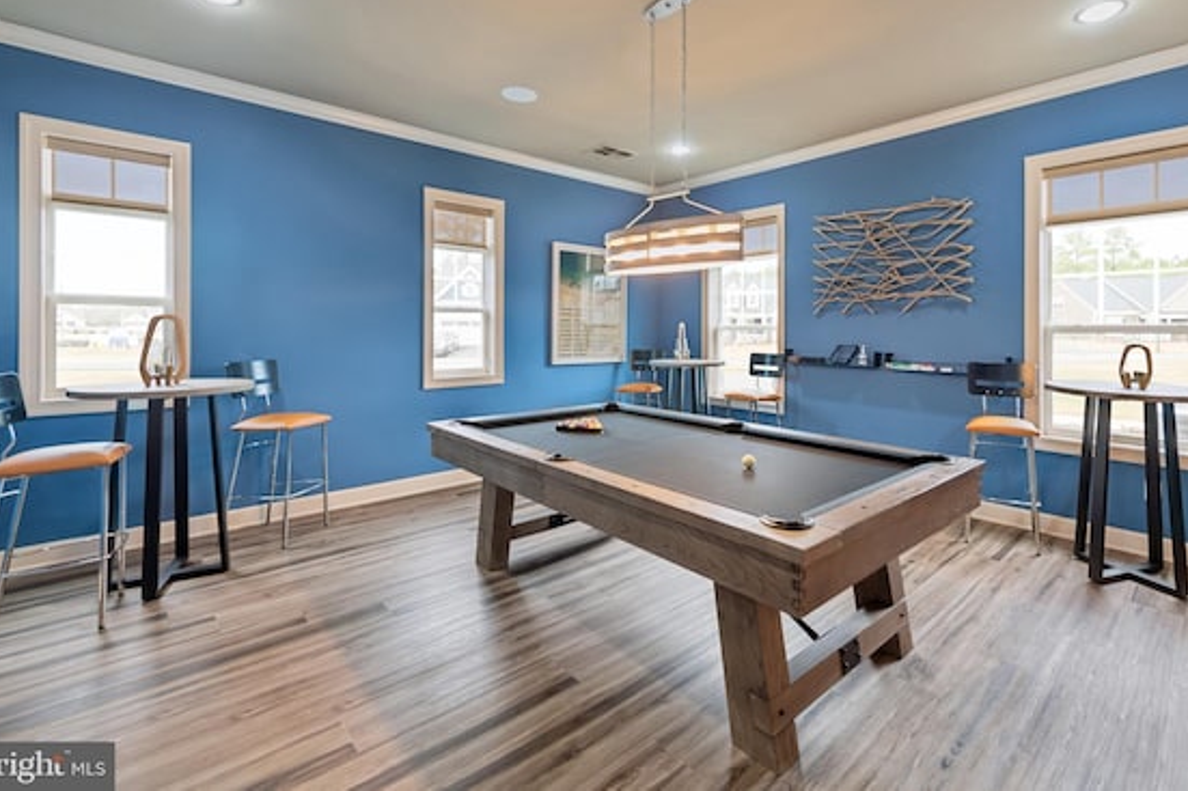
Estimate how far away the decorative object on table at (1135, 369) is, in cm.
289.5
